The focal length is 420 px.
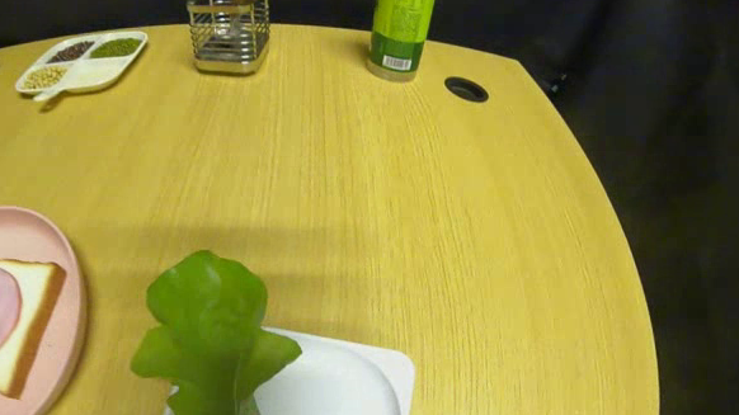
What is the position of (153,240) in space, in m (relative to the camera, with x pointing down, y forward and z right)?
(0.025, 0.274, -0.157)

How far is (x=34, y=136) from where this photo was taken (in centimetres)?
32.7

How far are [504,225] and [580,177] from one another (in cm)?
16.6

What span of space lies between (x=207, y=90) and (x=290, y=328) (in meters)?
0.309

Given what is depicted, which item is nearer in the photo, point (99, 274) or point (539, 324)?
point (99, 274)

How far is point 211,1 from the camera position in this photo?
0.411 m

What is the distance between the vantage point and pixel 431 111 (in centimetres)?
45.1

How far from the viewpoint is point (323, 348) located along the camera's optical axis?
0.784 feet

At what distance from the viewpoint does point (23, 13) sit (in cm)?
45.3

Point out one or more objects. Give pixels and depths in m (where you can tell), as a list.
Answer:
- leafy greens (210, 330)
- wooden table (372, 197): 0.343 m
- white tray (352, 406): 0.220 m
- green bottle (403, 9): 0.399 m

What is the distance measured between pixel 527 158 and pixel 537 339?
229 mm

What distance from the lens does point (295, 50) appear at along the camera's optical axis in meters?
0.498

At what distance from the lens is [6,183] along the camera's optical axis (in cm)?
27.9

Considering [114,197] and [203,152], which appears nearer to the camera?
[114,197]

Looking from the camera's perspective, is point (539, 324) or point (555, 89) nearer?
point (539, 324)

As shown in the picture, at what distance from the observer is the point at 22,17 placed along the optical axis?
45.7cm

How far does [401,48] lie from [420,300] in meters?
0.316

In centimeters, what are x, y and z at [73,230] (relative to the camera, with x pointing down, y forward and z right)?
(1.4, 26.4, -22.7)
